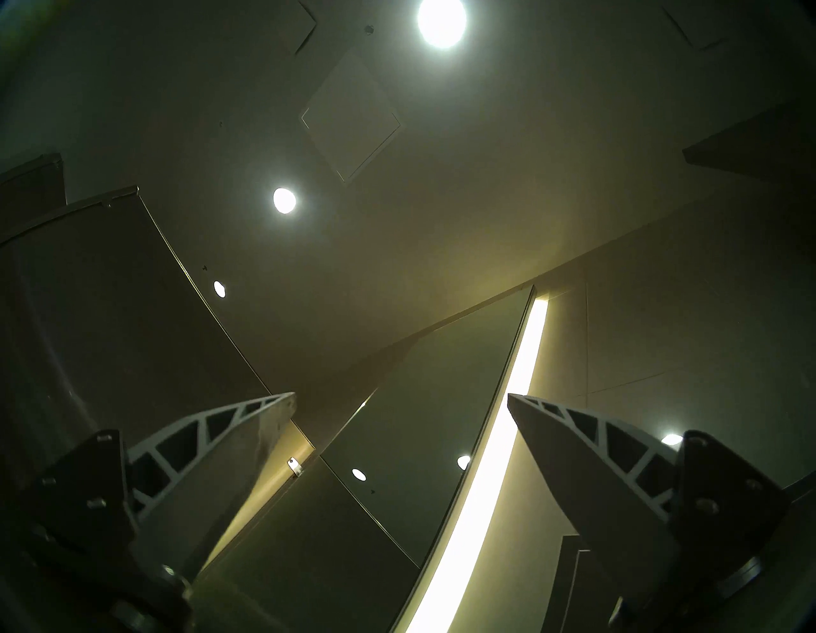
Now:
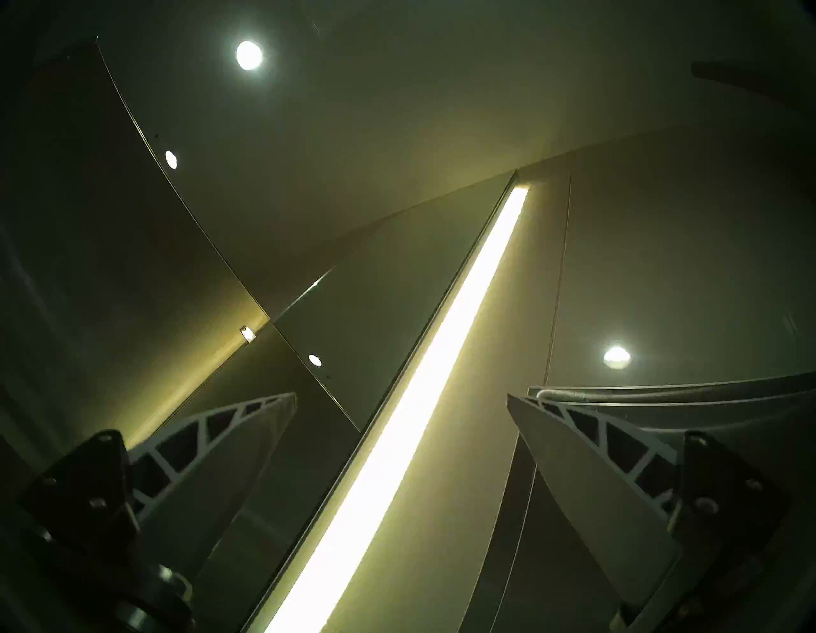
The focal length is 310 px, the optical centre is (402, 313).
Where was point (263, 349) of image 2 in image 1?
[311, 482]
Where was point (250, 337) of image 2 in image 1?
[297, 469]
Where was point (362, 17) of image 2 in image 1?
[378, 162]
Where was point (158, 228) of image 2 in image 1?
[213, 369]
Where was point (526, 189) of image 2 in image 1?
[546, 301]
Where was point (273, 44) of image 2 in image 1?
[304, 189]
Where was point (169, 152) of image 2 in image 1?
[217, 282]
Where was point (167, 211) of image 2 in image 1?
[221, 353]
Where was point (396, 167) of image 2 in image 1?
[422, 286]
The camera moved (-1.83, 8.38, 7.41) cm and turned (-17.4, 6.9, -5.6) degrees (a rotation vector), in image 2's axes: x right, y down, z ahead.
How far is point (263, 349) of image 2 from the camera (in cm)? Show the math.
Match in image 1: (311, 482)
Lens distortion: too large to triangulate
Estimated depth ≈ 76.2 cm
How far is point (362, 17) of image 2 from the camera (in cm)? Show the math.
Match in image 1: (378, 162)
Lens distortion: too large to triangulate
Estimated depth ≈ 116.3 cm
